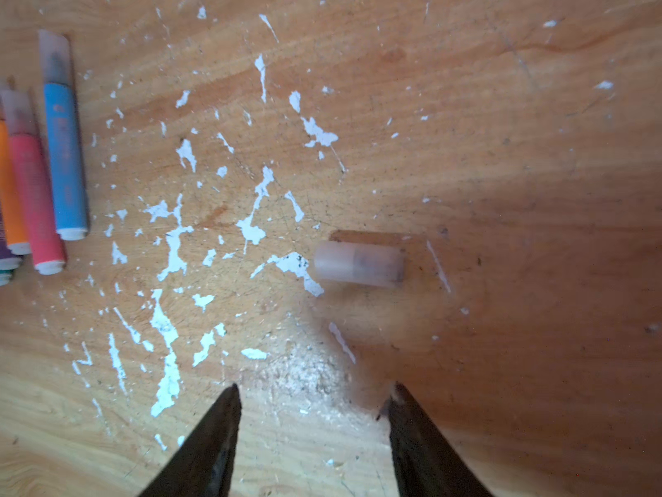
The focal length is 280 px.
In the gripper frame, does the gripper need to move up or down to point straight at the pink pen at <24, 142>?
up

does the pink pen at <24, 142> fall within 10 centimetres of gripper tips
no

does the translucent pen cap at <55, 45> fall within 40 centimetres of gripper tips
yes

